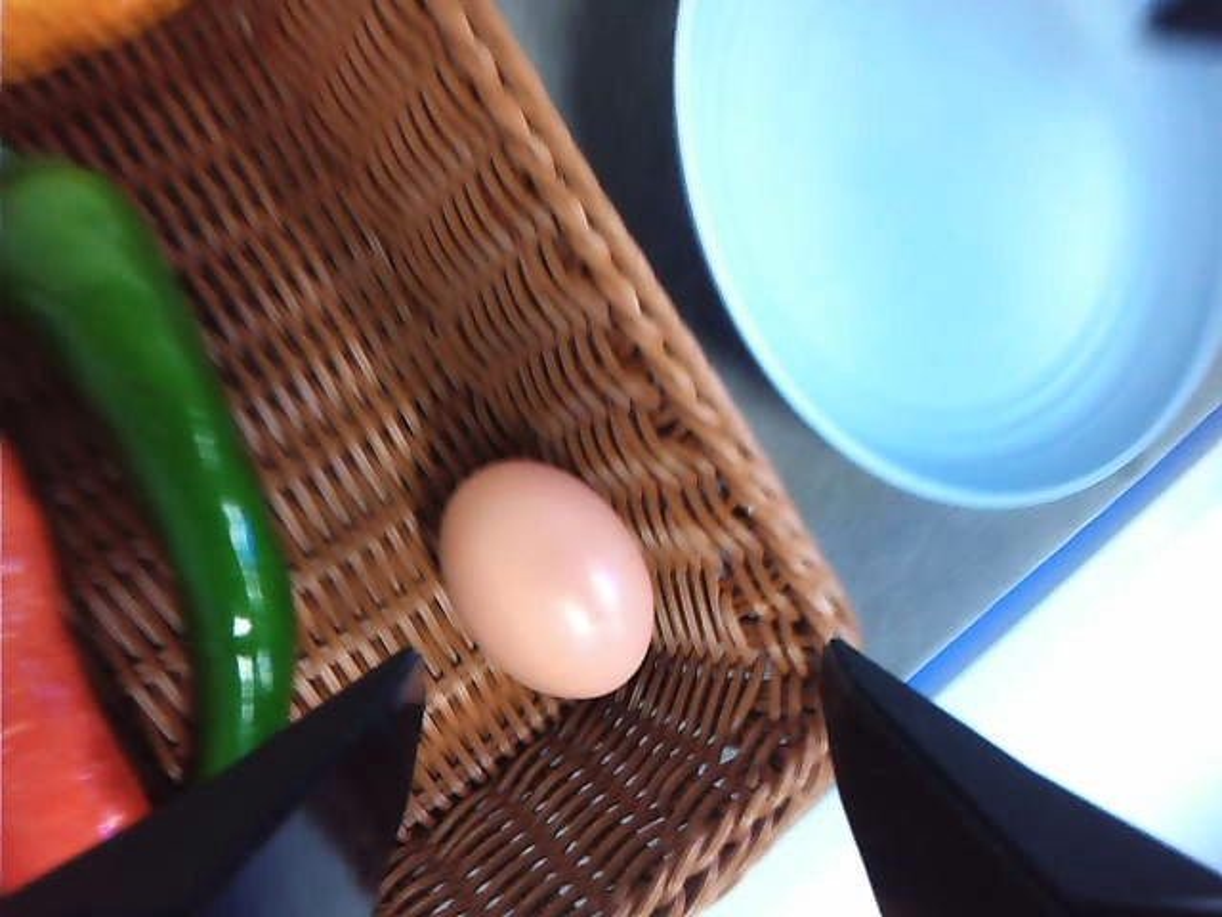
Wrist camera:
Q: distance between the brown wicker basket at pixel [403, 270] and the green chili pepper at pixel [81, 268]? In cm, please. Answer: Roughly 7.2 centimeters in a straight line.
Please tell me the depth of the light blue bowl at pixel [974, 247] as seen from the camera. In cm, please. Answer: Around 30.6 centimeters.
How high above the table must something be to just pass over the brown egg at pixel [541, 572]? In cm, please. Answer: It reaches 4.8 centimeters.
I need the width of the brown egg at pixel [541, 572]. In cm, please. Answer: Probably around 5.8 centimeters.
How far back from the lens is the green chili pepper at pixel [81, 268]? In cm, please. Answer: 17.0 centimeters from the camera.
